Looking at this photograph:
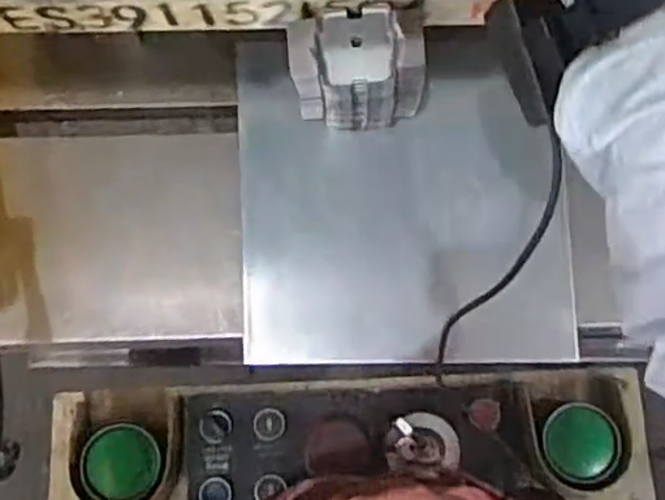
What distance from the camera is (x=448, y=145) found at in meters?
0.639

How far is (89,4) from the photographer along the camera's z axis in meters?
0.538

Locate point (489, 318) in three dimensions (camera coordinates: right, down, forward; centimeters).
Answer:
(12.7, 5.5, 62.8)

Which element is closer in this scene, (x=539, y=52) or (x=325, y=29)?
(x=539, y=52)

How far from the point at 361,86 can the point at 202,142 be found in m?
0.160

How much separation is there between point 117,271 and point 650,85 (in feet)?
1.383

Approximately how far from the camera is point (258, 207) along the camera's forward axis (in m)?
0.638

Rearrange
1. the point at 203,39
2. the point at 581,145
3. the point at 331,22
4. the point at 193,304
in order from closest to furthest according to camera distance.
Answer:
the point at 581,145 → the point at 331,22 → the point at 193,304 → the point at 203,39

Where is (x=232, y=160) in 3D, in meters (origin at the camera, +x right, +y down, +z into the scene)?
(-0.082, -0.072, 0.639)

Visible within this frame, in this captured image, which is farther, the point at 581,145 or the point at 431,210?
the point at 431,210

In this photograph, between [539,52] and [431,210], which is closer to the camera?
[539,52]

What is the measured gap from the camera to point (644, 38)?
0.350 m

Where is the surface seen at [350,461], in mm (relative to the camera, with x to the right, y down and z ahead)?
(16, 191, 699)

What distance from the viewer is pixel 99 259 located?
0.620 meters

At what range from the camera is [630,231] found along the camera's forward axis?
384mm

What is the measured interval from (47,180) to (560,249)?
1.353 ft

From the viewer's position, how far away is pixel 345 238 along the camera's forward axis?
25.13 inches

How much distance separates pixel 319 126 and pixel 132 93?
16.2 cm

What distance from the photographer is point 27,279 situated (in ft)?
2.051

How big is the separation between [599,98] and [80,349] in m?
0.673

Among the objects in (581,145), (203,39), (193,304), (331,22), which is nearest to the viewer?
(581,145)

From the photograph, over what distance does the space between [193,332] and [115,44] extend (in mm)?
247

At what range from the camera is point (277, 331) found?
62.3cm
